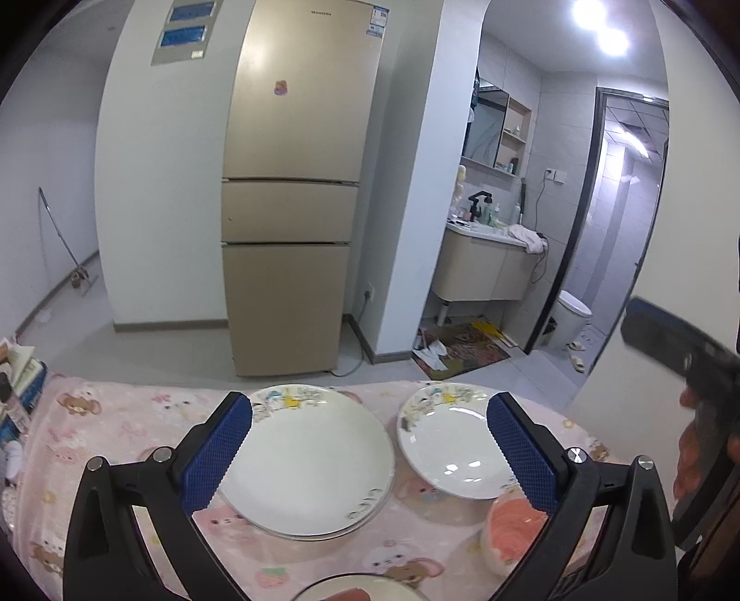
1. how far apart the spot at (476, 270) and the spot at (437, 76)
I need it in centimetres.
106.2 centimetres
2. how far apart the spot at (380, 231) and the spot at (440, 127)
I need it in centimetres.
63.5 centimetres
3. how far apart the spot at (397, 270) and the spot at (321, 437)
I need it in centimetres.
112.5 centimetres
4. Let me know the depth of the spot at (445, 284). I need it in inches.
61.3 inches
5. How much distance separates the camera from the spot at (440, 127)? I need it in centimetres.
104.5 centimetres
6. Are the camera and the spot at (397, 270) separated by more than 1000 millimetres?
yep
